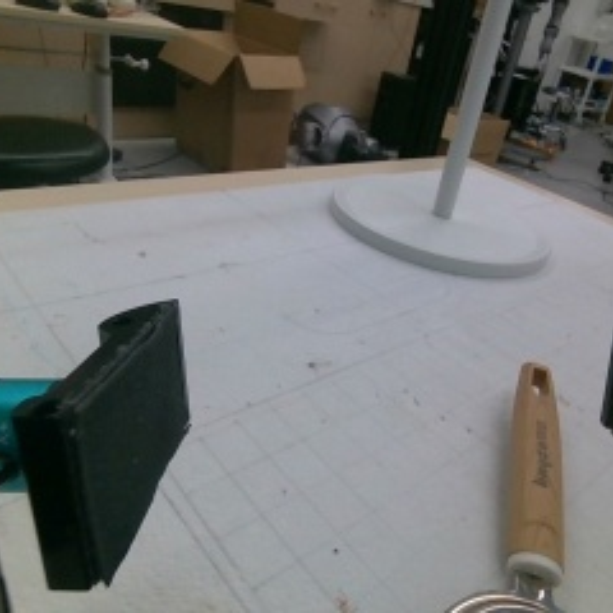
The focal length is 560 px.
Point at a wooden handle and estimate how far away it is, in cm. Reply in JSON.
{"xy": [535, 504], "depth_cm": 22.0}
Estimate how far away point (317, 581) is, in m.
0.20
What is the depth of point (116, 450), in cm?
7.2
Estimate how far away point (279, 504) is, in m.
0.22
